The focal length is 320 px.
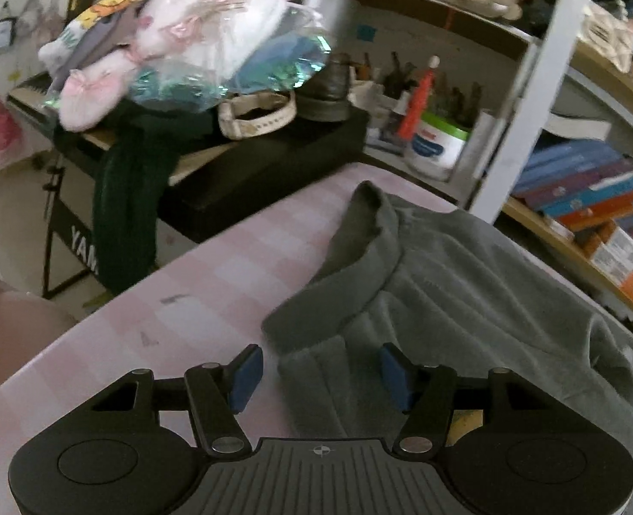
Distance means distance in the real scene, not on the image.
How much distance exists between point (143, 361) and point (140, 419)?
94 millimetres

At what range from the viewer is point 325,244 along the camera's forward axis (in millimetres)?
265

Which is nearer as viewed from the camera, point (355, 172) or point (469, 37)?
point (355, 172)

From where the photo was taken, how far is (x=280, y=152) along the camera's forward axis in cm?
32.1

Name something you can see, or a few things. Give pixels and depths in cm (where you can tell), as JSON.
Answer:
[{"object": "white jar", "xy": [436, 146], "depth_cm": 46.7}, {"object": "folded sleeve", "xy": [356, 243]}, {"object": "grey sweatshirt", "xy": [464, 286], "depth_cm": 22.1}, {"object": "pink cartoon-print table cover", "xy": [219, 277], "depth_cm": 20.3}]

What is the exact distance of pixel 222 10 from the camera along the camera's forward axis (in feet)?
0.786

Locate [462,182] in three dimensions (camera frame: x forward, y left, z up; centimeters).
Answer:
(48.2, -24.1, 12.7)

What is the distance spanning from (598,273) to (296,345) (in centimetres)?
50.5

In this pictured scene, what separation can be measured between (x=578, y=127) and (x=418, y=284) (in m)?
0.394

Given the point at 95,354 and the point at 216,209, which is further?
the point at 216,209

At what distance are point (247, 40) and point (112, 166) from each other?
18.4 centimetres

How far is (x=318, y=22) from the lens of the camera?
344 millimetres

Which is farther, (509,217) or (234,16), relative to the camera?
(509,217)

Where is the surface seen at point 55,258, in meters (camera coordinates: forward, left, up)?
(0.965, 1.045, 0.010)

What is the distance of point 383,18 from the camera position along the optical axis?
23.24 inches

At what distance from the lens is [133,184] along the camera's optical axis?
0.816ft

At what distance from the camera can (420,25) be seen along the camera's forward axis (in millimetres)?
562

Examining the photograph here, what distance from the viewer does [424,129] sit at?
469 millimetres
